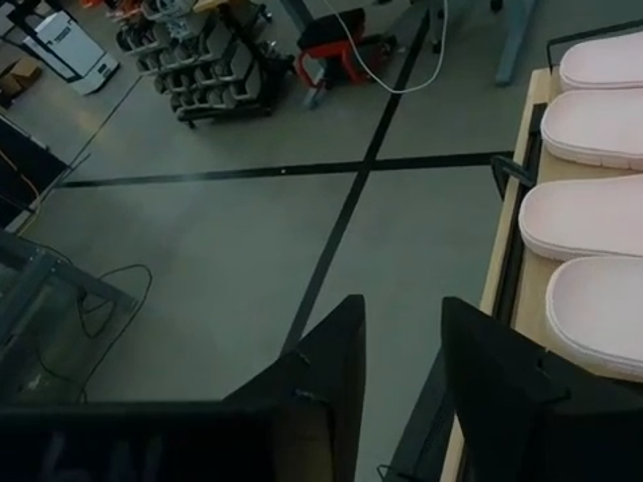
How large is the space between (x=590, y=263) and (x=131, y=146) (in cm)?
394.8

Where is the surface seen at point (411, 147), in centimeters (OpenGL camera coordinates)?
(43.2, 44.2, -203.3)

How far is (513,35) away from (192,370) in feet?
6.960

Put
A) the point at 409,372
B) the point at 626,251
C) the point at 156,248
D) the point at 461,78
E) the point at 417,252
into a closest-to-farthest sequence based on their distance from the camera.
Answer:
1. the point at 626,251
2. the point at 409,372
3. the point at 417,252
4. the point at 461,78
5. the point at 156,248

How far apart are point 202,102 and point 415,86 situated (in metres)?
1.596

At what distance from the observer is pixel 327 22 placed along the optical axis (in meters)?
2.489

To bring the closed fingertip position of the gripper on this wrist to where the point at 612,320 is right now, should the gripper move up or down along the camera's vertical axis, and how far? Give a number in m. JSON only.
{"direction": "down", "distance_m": 0.040}

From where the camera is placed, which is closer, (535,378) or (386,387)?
(535,378)

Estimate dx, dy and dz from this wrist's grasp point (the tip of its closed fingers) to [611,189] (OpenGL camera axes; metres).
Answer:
(0.238, 0.066, -0.255)

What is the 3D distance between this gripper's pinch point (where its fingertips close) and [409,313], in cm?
147.4

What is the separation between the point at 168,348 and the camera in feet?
6.860

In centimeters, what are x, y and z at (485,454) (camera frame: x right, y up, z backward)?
(3.0, -3.9, -7.5)

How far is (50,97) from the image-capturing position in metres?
5.499

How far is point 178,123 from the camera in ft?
11.748

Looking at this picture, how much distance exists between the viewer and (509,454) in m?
0.065

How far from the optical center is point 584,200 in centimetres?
37.1

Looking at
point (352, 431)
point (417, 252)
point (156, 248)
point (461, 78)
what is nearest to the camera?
point (352, 431)

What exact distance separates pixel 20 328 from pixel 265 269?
1.205 m

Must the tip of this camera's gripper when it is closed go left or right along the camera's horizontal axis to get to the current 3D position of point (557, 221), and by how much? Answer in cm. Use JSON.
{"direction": "right", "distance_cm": 19.3}

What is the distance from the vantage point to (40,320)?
224.5 centimetres

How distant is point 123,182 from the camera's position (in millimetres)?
3449

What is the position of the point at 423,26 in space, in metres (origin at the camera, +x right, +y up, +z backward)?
(0.619, 1.295, -2.566)

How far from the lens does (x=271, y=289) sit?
6.471ft

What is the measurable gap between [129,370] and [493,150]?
1944 millimetres

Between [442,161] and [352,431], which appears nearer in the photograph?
[352,431]

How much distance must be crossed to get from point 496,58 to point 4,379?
9.091ft
